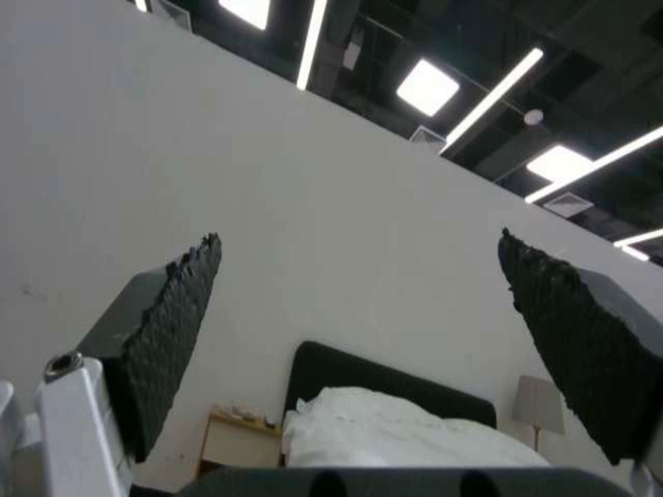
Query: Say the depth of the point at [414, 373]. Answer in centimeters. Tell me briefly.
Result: Seen from the camera, the point at [414, 373] lies at a depth of 232.6 cm.
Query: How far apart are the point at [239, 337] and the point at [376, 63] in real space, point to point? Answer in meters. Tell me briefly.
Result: The straight-line distance between the point at [239, 337] and the point at [376, 63] is 3.435 m.
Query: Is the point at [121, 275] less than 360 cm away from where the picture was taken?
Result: Yes
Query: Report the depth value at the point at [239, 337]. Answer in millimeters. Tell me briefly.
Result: Looking through the camera, the point at [239, 337] is about 2050 mm away.
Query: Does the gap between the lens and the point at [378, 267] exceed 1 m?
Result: Yes
